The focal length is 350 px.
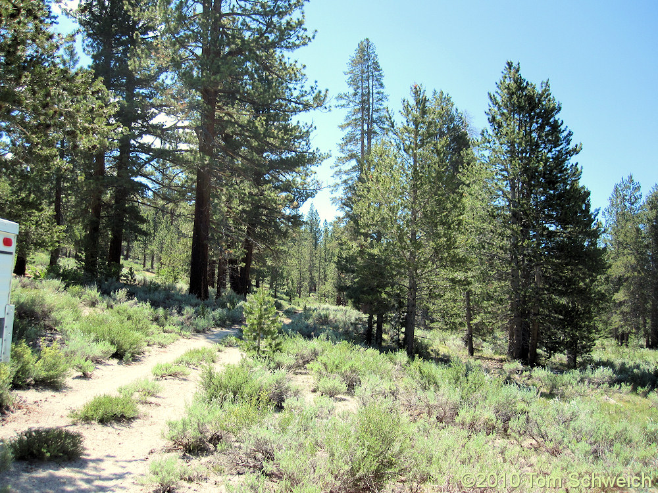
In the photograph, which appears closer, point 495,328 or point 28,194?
point 28,194

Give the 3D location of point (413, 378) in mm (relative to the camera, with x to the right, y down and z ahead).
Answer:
(1689, 2649, 6930)

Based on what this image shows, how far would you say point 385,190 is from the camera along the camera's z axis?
473 inches

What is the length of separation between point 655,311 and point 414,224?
25.7m

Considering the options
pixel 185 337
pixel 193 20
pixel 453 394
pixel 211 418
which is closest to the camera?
pixel 211 418

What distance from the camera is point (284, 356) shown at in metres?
7.39

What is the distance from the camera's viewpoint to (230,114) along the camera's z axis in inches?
541

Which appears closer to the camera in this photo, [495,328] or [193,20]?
[193,20]

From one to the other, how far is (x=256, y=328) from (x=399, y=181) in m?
7.04

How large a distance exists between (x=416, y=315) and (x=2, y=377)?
11.8m

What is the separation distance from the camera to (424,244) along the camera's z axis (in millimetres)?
12008

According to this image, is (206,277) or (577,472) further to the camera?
(206,277)

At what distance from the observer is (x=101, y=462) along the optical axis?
3.37m

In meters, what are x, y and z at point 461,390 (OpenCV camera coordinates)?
(2.34, 2.54, 6.12)

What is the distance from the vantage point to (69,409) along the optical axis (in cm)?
428

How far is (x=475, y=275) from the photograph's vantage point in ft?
45.9

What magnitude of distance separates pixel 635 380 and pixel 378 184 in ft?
35.2

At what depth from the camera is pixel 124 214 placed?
49.5ft

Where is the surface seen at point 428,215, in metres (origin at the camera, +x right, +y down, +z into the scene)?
(3.34, -1.02, 11.62)

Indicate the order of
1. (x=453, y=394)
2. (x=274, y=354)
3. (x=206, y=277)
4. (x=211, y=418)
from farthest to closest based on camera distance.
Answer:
(x=206, y=277) > (x=274, y=354) > (x=453, y=394) > (x=211, y=418)

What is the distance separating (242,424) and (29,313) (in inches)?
214

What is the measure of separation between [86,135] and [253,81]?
24.1 feet

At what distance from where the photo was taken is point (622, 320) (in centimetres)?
2808
